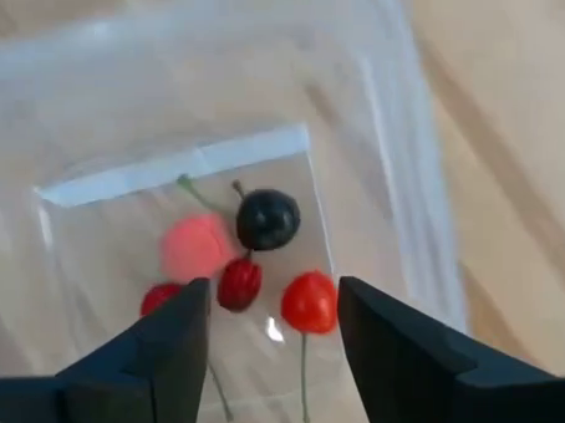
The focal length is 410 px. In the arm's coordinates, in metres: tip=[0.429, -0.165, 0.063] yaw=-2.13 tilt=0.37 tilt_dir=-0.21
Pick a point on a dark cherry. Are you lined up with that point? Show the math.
Dark cherry: at (269, 218)
Where the gripper would land: (285, 268)
Error right in the picture ~ -0.006 m
Error up in the picture ~ 0.021 m
Picture right, in the arm's axes = (cos(yaw), sin(yaw)) = (cos(-2.13), sin(-2.13)) = (-0.531, -0.848)
Picture up, in the arm's axes = (-sin(yaw), cos(yaw)) = (0.848, -0.531)
Move = error right * picture right + error up * picture up = -0.006 * (-0.531, -0.848) + 0.021 * (0.848, -0.531) = (0.021, -0.006) m
New position = tip + move = (0.429, -0.165) + (0.021, -0.006) = (0.450, -0.171) m
Distance to move = sqrt(0.021**2 + (-0.006)**2) = 0.022 m
Lined up (within 0.02 m)? 0.022 >= 0.02, so no
